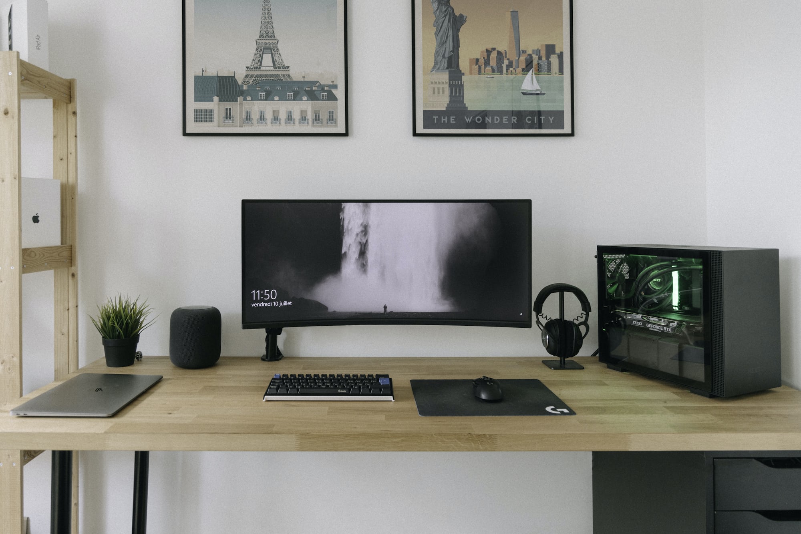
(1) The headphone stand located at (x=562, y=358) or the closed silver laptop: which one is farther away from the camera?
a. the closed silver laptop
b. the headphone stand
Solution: b
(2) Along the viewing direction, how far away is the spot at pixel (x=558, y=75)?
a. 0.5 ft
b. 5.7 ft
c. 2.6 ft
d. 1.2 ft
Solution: b
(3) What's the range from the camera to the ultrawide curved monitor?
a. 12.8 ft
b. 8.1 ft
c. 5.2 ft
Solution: c
